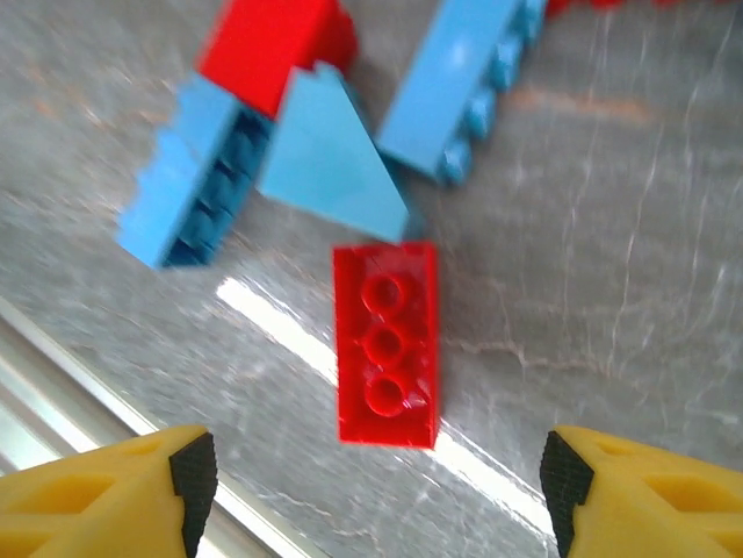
**Is the right half of the image free of the outer blue brick @ <194, 185>?**
yes

**After rotating the image 180 degrees, does the outer blue brick @ <194, 185> appear to the left of the red lego @ <386, 284>?**
no

**In top-left-origin pixel coordinates, would checking whether the y of the outer blue brick @ <194, 185> is below the y of the red lego @ <386, 284> numerically return true?**
yes

**Scanning the photo from top to bottom, do you reach the red lego @ <386, 284> after the outer blue brick @ <194, 185>?**
yes

